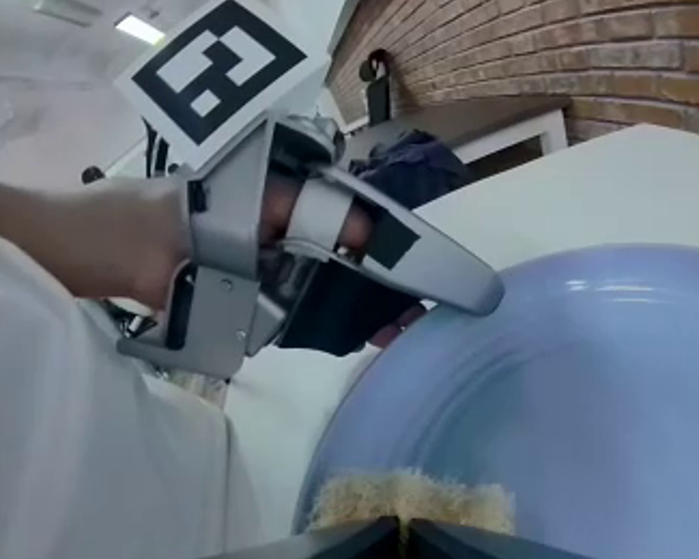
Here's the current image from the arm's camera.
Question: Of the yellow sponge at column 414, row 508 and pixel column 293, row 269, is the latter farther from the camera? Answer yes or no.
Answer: yes

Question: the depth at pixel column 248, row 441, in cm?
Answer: 21.1 centimeters

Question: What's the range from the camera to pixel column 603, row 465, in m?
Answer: 0.091 meters

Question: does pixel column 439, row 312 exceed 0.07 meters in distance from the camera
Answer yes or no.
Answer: yes

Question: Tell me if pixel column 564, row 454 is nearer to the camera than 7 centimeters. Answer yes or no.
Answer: no

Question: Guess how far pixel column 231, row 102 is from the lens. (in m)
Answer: 0.118 meters

